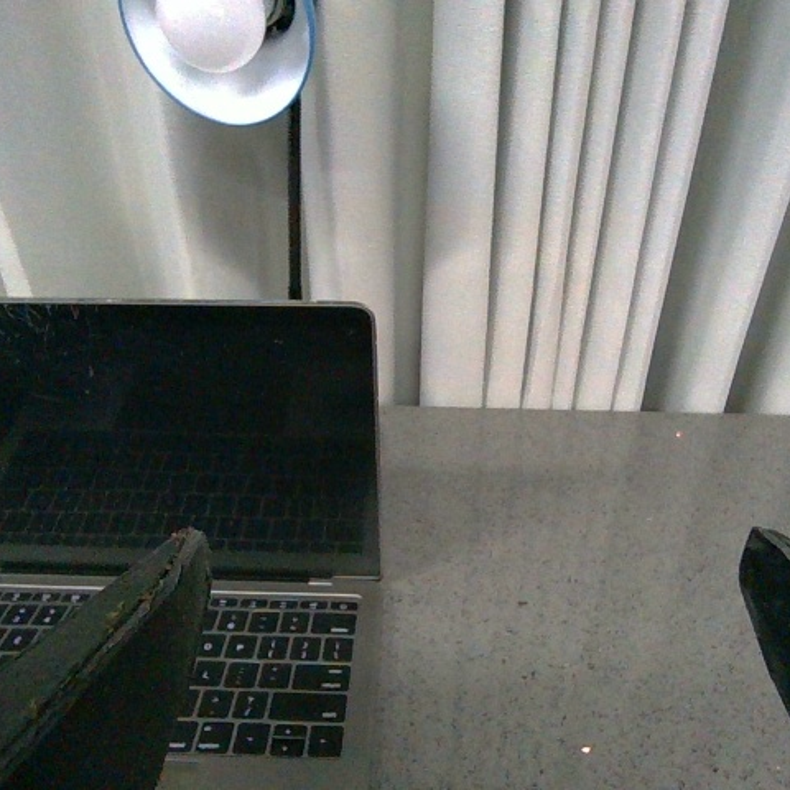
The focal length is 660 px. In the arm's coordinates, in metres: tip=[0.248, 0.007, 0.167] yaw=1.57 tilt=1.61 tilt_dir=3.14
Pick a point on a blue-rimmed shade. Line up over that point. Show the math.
Blue-rimmed shade: pixel (231, 97)
Going straight down, the gripper lands: below the picture
Gap right in the picture ≈ -0.118 m
Gap up in the picture ≈ 0.360 m
Picture right, in the arm's axes = (cos(yaw), sin(yaw)) = (cos(1.57), sin(1.57)) = (0.001, 1.000)
Picture up, in the arm's axes = (-sin(yaw), cos(yaw)) = (-1.000, 0.001)
Move = gap right × picture right + gap up × picture up = -0.118 × (0.001, 1.000) + 0.360 × (-1.000, 0.001) = (-0.360, -0.118) m
Target = tip + move = (0.248, 0.007) + (-0.360, -0.118) = (-0.112, -0.111) m
Distance to move = √((-0.360)² + (-0.118)²) = 0.379 m
Lined up already (within 0.02 m)? 0.379 ≥ 0.02, so no
